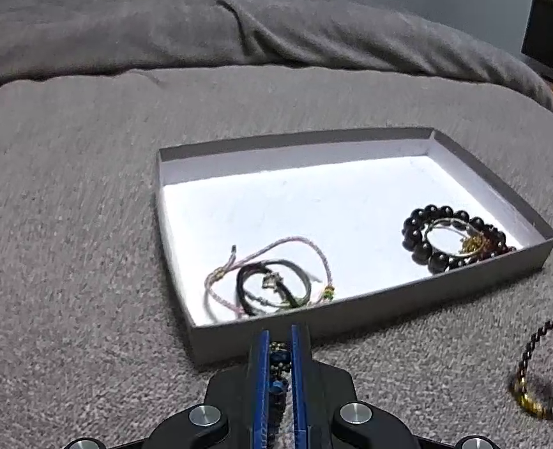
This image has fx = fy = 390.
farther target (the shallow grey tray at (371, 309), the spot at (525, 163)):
the spot at (525, 163)
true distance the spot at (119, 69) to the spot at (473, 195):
58.3 centimeters
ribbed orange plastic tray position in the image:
can't see any ribbed orange plastic tray
